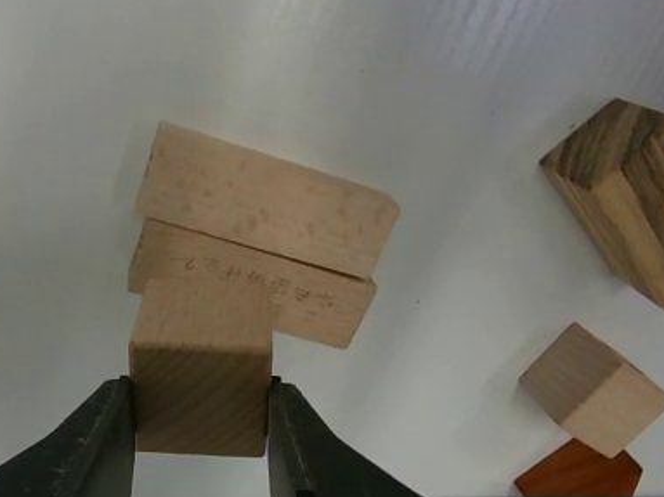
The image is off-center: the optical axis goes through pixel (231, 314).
If the gripper's fingertips are the origin and the axes are the camera's (x right, y down, z forward), what are the reddish wedge's coordinates in inches? -> (5.6, 1.7, 4.5)
